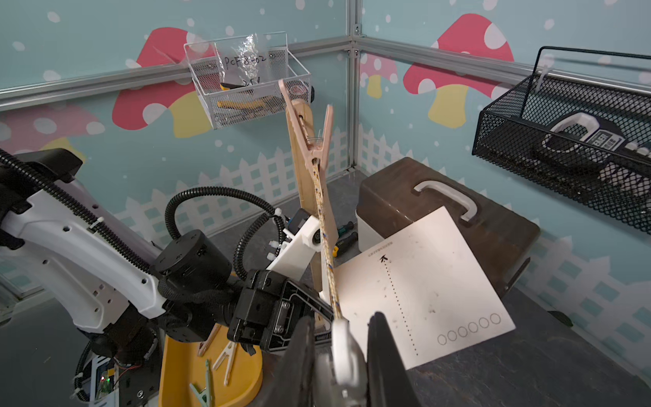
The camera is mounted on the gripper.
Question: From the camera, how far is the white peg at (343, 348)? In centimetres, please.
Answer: around 7.7 cm

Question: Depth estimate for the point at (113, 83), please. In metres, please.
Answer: around 0.541 m

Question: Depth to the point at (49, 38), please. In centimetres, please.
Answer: around 47.9 cm

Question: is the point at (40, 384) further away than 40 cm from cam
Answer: yes

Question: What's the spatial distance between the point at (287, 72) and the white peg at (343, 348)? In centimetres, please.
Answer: around 70.8 cm

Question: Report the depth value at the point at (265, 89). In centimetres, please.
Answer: around 57.9 cm

